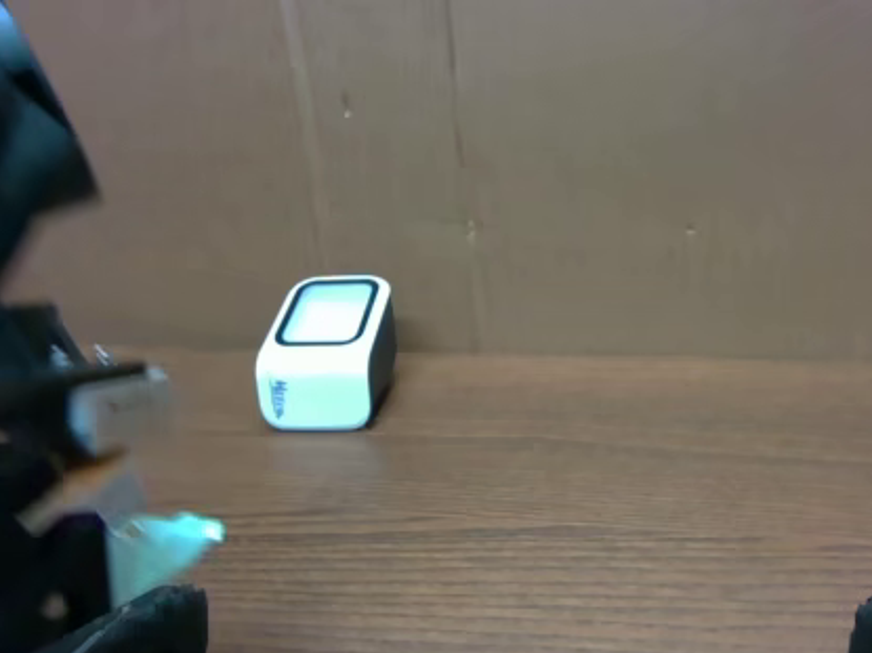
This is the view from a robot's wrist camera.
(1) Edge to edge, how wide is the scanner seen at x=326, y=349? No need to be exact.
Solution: Maybe 11cm.
